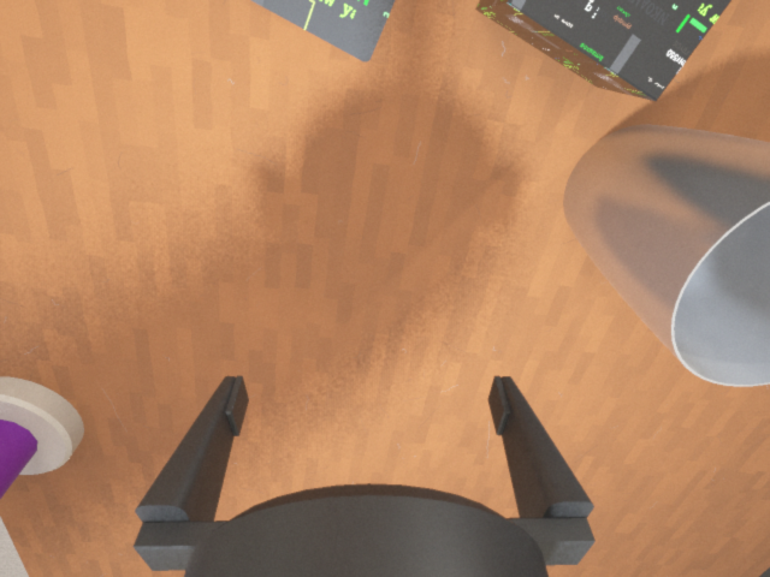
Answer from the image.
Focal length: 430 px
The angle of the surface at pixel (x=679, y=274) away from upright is 0 deg.
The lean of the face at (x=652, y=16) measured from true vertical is 90 deg.
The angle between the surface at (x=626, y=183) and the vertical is 3 deg.
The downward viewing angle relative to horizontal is 59 deg.
